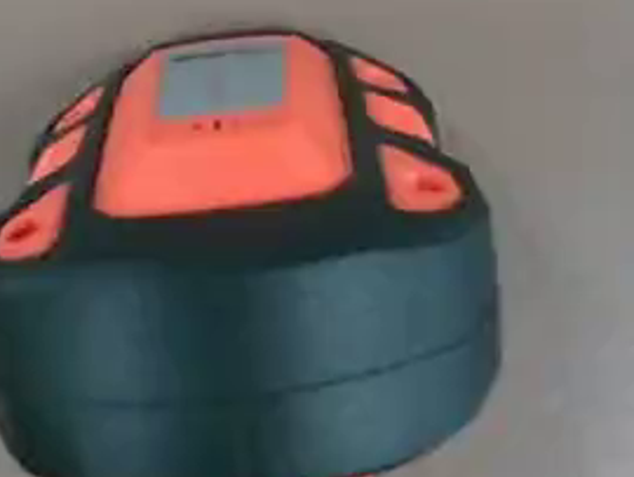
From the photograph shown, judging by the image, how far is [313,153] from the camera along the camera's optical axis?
0.384 feet

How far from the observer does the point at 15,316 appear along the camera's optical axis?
0.339 feet

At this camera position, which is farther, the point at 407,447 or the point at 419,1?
the point at 419,1

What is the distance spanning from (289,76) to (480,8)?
0.060 m

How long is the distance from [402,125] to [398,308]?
4.2 cm

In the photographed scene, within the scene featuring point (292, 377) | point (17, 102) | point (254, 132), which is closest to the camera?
point (292, 377)

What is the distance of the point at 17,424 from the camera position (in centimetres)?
10.6

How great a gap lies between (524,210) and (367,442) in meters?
0.094

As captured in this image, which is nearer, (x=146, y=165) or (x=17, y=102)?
(x=146, y=165)

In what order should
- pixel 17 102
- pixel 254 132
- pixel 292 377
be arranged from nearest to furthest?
pixel 292 377 < pixel 254 132 < pixel 17 102

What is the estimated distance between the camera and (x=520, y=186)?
18.3cm

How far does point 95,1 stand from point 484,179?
0.279 feet

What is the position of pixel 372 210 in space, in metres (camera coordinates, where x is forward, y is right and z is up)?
(0.108, 0.006, 0.003)

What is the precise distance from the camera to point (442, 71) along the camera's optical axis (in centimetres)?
18.2

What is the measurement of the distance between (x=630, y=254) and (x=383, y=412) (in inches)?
3.98

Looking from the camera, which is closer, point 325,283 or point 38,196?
point 325,283

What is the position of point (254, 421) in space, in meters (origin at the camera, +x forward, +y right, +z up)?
(0.098, -0.007, -0.020)

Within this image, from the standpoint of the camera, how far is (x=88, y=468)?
101mm

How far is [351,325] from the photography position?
0.329 feet

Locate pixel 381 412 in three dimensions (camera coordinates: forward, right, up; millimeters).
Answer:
(102, 7, -19)

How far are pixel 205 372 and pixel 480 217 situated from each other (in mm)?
39

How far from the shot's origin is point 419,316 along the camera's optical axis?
0.104 meters

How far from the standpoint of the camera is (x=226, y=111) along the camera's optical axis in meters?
0.127
